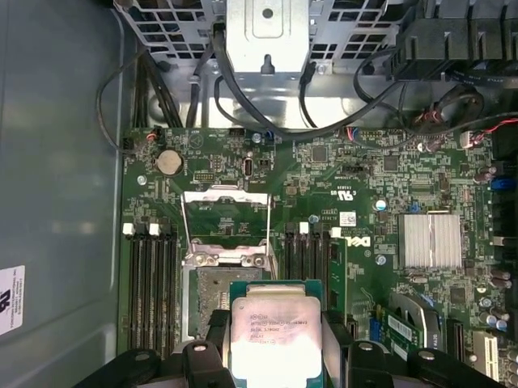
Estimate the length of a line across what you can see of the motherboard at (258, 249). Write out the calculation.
Real size ≈ 30.2 cm
Edges: (120, 244), (496, 259)
Size in the image = √((496 - 120)² + (259 - 244)²) = 376 px
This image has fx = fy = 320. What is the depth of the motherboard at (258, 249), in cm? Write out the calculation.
Depth = focal length × real size / size in the image = 320 × 30.2 / 376 = 25.7 cm
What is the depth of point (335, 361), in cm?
12.2
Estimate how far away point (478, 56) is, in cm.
19.1
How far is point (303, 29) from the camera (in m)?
0.187
